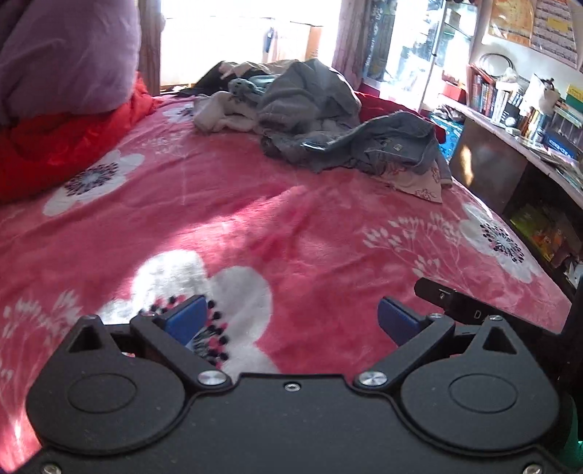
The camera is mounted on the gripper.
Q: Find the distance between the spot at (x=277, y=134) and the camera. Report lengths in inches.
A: 21.1 in
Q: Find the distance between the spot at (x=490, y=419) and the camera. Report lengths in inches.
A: 1.5 in
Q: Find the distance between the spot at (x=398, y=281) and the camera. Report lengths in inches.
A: 13.1 in
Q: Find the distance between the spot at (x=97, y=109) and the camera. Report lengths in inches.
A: 17.4 in
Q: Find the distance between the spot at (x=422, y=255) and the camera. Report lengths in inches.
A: 14.9 in
